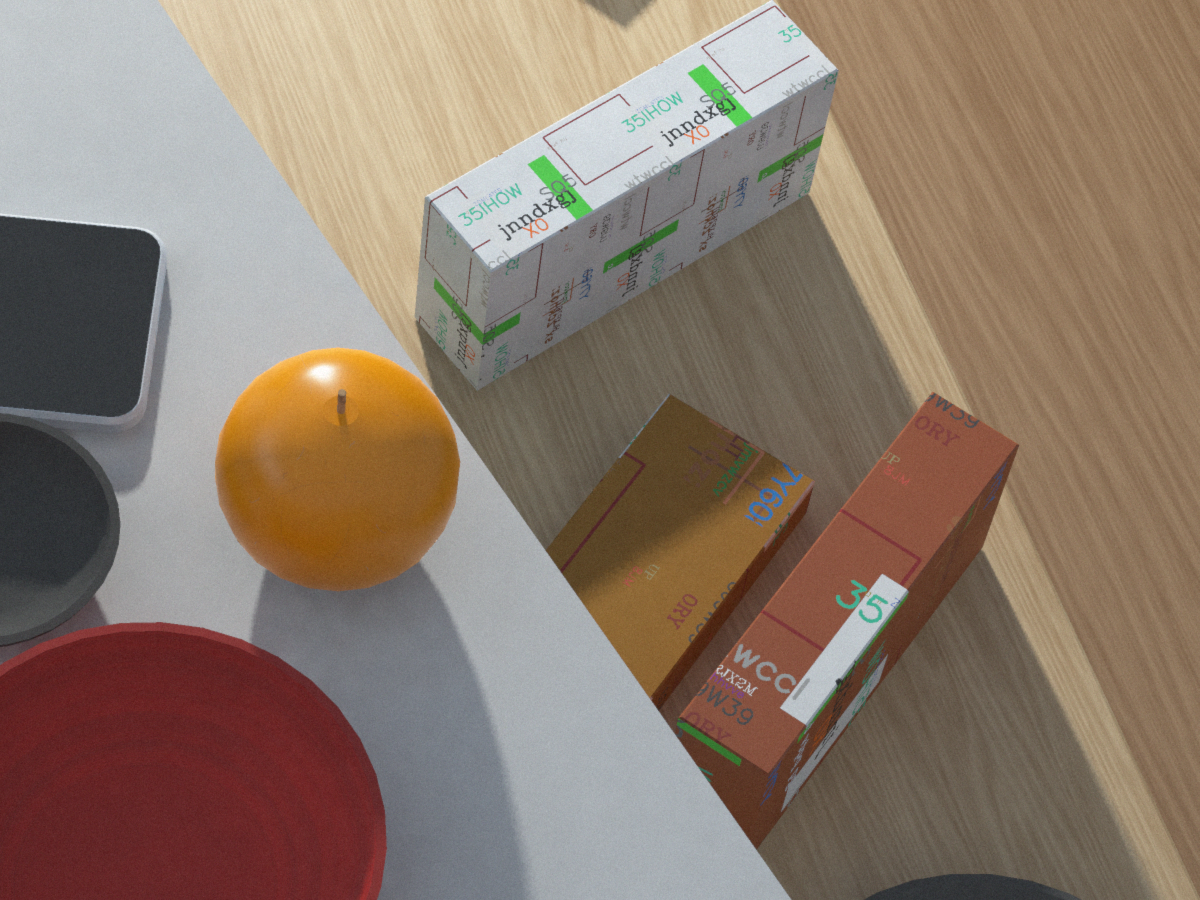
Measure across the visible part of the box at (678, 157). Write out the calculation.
True span ≈ 19.3 cm
Opposite edges: (415, 315), (833, 65)
Span in pixels = sqrt((833 - 415)^2 + (315 - 65)^2) = 487 px
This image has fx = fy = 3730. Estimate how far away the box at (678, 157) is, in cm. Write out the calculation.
Distance from the camera = focal length * true span / span in pixels = 3730 * 19.3 / 487 = 147.8 cm
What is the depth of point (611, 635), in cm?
140.2
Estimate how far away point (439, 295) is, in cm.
146.4
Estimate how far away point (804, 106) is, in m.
1.480
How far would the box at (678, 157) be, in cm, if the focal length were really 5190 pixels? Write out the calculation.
Distance from the camera = focal length * true span / span in pixels = 5190 * 19.3 / 487 = 205.7 cm
